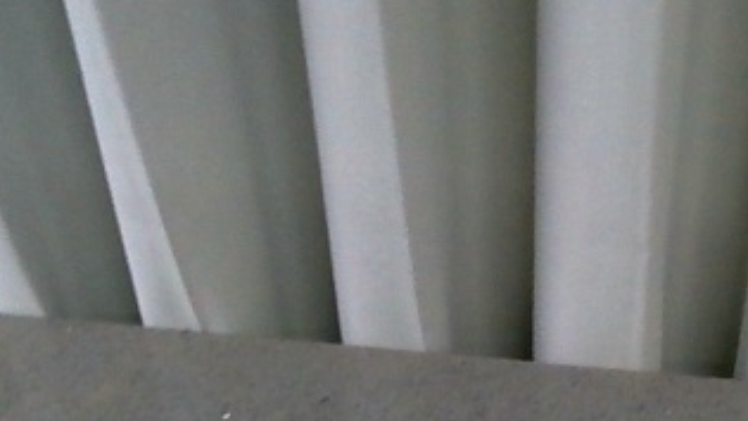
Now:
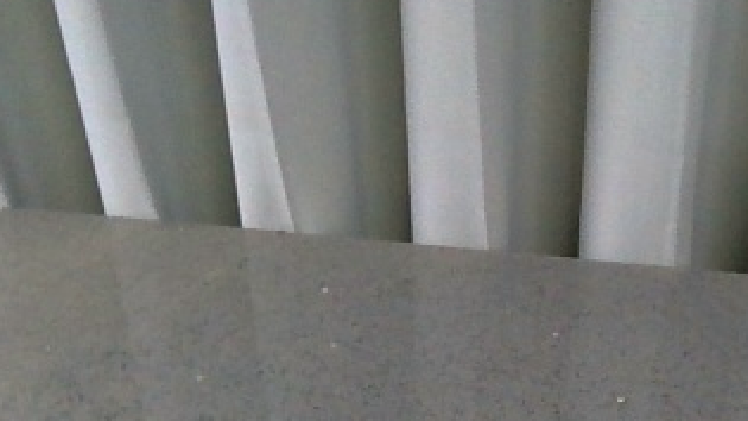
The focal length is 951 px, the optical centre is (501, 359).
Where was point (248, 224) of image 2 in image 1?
[148, 322]
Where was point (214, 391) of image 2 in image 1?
out of view
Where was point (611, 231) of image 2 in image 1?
[568, 332]
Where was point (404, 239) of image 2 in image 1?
[330, 337]
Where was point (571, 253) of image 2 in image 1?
[522, 354]
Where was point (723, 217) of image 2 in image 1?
[699, 311]
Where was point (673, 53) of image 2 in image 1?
[632, 134]
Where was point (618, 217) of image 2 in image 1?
[575, 315]
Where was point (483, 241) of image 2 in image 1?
[418, 342]
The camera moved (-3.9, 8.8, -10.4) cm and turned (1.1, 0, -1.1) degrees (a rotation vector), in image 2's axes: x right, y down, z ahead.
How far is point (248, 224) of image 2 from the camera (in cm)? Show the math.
In image 1: (148, 322)
Lens distortion: small
With the camera's turn undone = (148, 322) rotated by (-1.1, 0, 1.1) degrees = (149, 334)
Shift in y = 334 - 224 = 110 px
Pixels from centre = 334 - 359 = -25 px
Depth = (focal length * move down - pixels from centre * move ahead) / shift = (951 * 8.8 - (-25) * (-10.4)) / 110 = (8368.8 - 260) / 110 = 8108.8 / 110 = 73.7 cm
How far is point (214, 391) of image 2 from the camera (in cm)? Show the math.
In image 1: out of view, so can't triangulate
Depth ~ 55.0 cm
